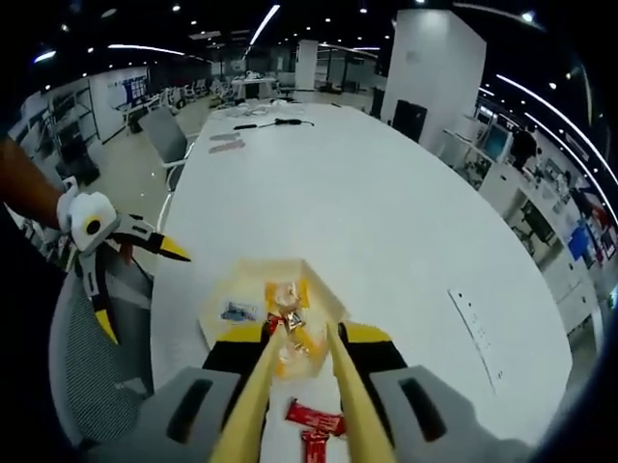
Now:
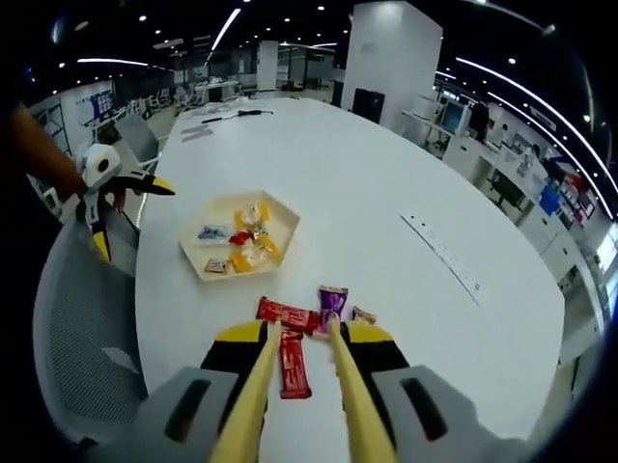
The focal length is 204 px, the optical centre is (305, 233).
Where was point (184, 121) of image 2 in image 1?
[216, 122]
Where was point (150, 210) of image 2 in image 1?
hidden
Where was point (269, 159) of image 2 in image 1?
[310, 197]
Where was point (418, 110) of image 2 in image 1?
[460, 130]
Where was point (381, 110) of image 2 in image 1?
[423, 126]
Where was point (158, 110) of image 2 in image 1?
[193, 100]
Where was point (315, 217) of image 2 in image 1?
[360, 297]
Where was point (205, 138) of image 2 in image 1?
[235, 151]
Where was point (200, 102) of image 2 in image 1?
[236, 96]
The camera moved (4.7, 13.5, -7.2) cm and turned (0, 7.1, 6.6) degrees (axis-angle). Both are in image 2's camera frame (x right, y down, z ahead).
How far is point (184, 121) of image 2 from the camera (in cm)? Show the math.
Match in image 1: (216, 122)
Lens distortion: too large to triangulate
Depth by eye ≈ 97.8 cm
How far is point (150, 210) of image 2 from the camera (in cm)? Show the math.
Match in image 1: hidden, so can't triangulate
Depth by eye ≈ 39.0 cm
